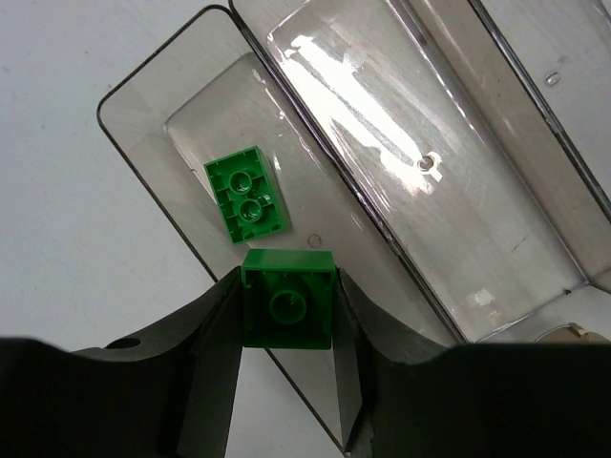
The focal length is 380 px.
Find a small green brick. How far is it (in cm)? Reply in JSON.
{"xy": [287, 283], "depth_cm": 13.7}
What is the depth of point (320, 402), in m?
0.247
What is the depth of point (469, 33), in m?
0.198
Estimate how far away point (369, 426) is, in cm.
6.3
